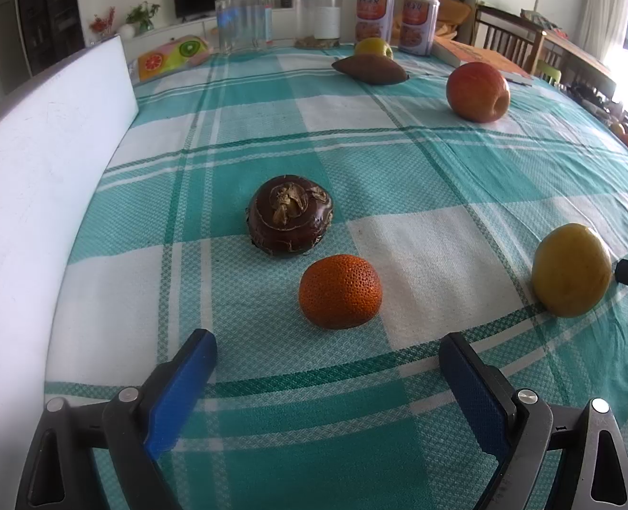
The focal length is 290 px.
Between point (199,439) and point (198,102), which is at greater depth?
=> point (198,102)
Can you tell me whether point (432,126) or point (279,328) is closer to the camera?
=> point (279,328)
How far into the scene is point (165,316), counting from the camera? [inches] Digits only.
=> 4.8
distance from point (226,140) to point (279,328)? [inches] Digits only.
=> 6.2
What distance is point (226,140) from the camera at? [inches] Digits only.
=> 8.2
